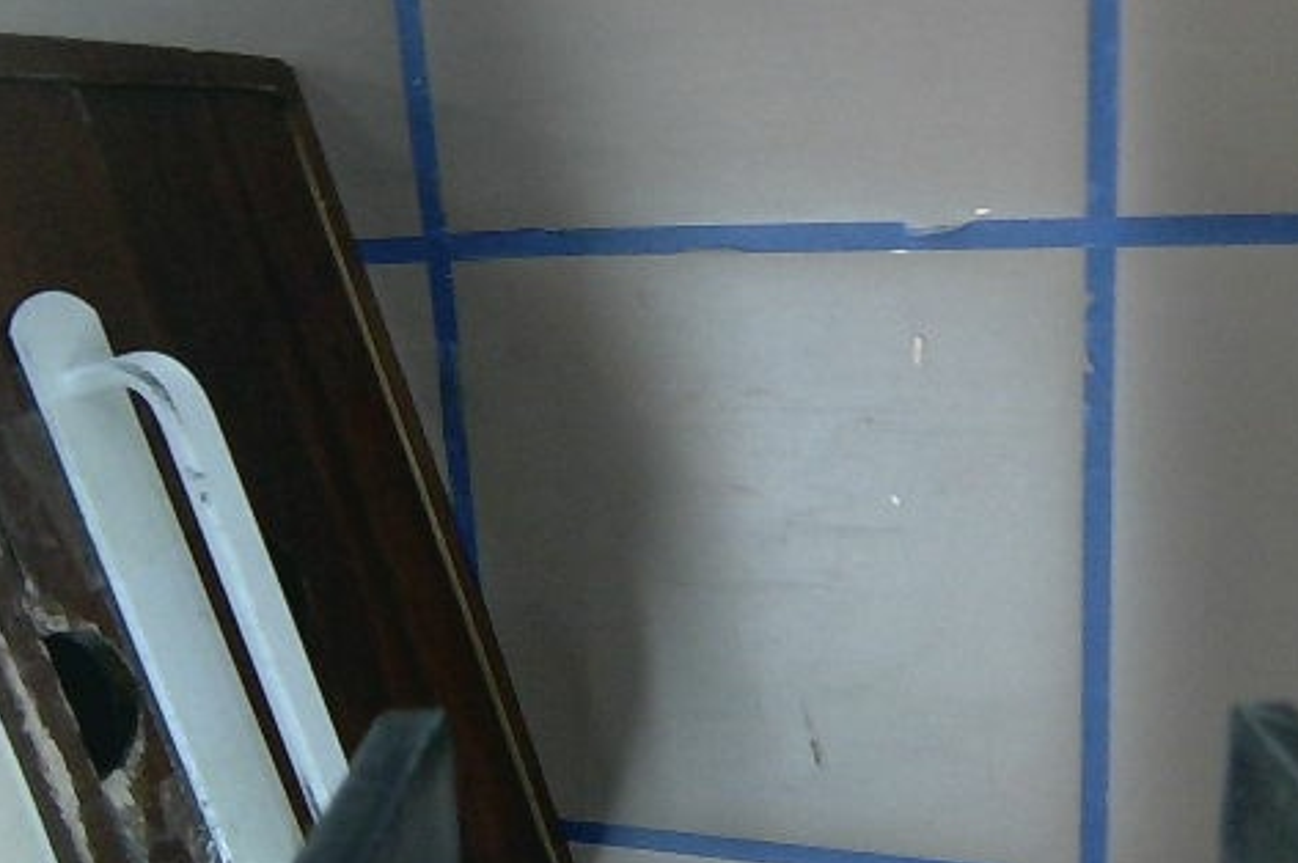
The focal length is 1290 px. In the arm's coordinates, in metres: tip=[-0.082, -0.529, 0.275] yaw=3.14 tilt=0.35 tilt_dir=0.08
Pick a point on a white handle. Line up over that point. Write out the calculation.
White handle: at (81, 386)
Where the gripper would land: (1100, 347)
Offset right in the image ≈ -0.232 m
Offset up in the image ≈ 0.012 m, after correcting for the viewing angle (in raw pixels, the point is below the landing spot)
Image right, in the arm's axes = (cos(yaw), sin(yaw)) = (cos(3.14), sin(3.14)) = (-1.000, 0.002)
Image up, in the arm's axes = (-sin(yaw), cos(yaw)) = (-0.002, -1.000)
Move = offset right * image right + offset up * image up = -0.232 * (-1.000, 0.002) + 0.012 * (-0.002, -1.000) = (0.232, -0.012) m
Target = tip + move = (-0.082, -0.529) + (0.232, -0.012) = (0.150, -0.541) m
Distance to move = sqrt(0.232^2 + (-0.012)^2) = 0.232 m
Lined up to begin with (within 0.02 m)? 0.232 >= 0.02, so no
